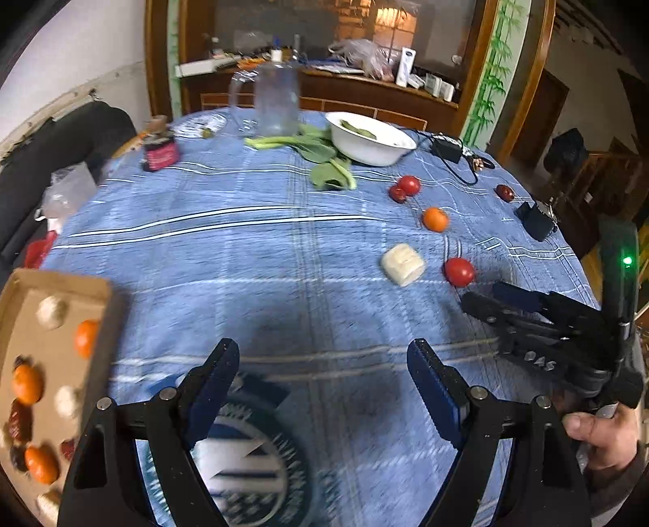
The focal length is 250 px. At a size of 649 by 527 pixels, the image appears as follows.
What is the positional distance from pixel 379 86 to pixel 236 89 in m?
0.637

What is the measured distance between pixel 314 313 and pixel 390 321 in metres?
0.065

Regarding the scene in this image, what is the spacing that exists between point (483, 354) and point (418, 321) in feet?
0.249

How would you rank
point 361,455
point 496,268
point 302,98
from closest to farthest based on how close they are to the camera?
1. point 361,455
2. point 496,268
3. point 302,98

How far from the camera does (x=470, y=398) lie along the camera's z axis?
6.7 cm

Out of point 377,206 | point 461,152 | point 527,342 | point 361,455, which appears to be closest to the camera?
point 527,342

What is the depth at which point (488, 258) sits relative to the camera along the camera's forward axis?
9.30 inches

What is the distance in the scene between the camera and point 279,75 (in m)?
0.292

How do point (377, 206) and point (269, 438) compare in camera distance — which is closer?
point (269, 438)

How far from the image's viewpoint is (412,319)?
20.8 cm

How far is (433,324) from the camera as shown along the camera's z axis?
20.7 centimetres

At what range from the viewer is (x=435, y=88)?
657 mm

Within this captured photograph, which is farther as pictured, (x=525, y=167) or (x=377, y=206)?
(x=525, y=167)

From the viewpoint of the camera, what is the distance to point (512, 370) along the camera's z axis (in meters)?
0.180

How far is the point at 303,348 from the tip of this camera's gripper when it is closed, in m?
0.057

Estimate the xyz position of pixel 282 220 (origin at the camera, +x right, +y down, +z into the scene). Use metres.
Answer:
(-0.040, -0.051, 0.236)

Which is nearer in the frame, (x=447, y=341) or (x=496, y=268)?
(x=447, y=341)

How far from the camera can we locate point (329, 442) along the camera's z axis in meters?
0.140

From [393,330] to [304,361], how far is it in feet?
0.258

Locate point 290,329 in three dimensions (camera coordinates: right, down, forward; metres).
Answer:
(-0.026, 0.044, 0.190)

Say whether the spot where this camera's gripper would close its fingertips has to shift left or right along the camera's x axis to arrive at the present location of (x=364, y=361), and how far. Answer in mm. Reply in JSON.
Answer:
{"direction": "right", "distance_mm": 31}

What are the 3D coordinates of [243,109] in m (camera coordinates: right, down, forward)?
(-0.196, -0.404, 0.496)

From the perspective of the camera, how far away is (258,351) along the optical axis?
175 millimetres

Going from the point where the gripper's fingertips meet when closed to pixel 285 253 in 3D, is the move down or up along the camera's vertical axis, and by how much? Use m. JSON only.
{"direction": "up", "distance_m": 0.053}

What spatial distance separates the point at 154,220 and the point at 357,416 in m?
0.274

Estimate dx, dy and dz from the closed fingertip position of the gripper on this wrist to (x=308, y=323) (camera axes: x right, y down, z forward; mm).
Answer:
(-12, 5, 65)

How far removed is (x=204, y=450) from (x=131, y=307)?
0.141 m
